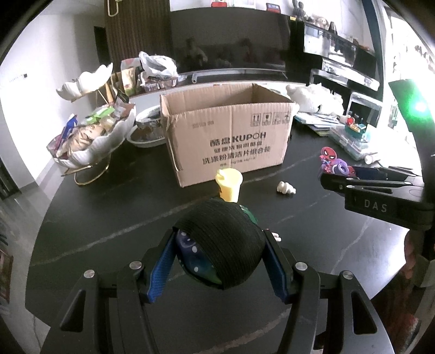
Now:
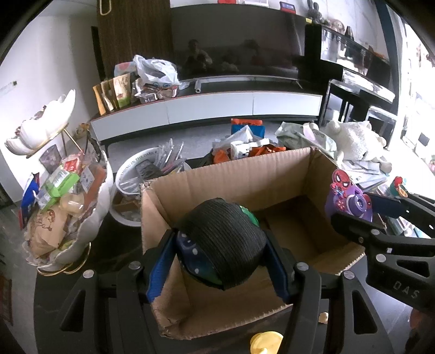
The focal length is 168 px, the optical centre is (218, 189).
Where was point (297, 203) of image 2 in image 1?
hidden
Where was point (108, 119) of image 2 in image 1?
hidden
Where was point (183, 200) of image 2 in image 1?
[180, 105]
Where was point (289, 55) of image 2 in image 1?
[278, 50]
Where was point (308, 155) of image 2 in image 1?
[251, 87]
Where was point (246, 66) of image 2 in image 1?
[237, 60]
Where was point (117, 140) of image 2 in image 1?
hidden
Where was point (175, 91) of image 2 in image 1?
[174, 81]
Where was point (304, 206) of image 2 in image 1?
hidden
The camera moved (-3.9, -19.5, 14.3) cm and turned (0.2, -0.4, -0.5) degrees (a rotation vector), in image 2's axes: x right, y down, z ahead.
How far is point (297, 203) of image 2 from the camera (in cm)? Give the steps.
Match in image 1: hidden, so can't triangulate
Estimated depth ≈ 27.4 cm
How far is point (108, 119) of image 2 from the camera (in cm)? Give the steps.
Match in image 1: hidden, so can't triangulate
Estimated depth ≈ 101.4 cm
